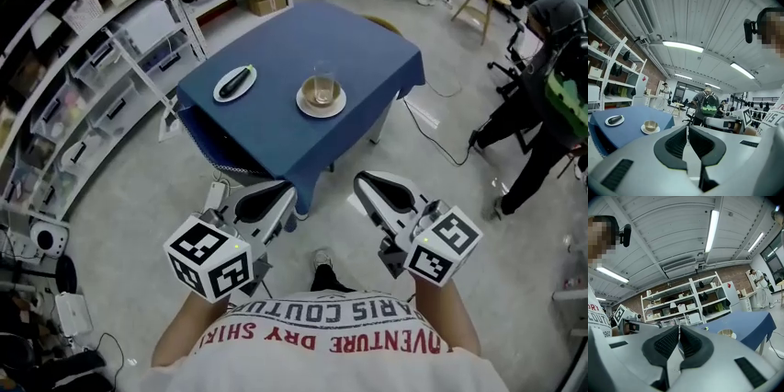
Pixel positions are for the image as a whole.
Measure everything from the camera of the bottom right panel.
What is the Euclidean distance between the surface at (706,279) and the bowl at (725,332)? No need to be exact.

Roughly 1.8 m in a straight line.

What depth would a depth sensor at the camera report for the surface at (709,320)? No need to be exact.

Roughly 2.0 m.

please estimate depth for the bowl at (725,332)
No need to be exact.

Looks like 0.4 m.

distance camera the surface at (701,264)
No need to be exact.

Depth: 2.2 m.

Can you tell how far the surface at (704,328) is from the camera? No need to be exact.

0.6 m from the camera.

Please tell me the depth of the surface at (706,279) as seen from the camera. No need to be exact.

Estimated at 1.9 m.

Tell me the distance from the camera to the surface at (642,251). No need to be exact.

It's about 1.2 m away.

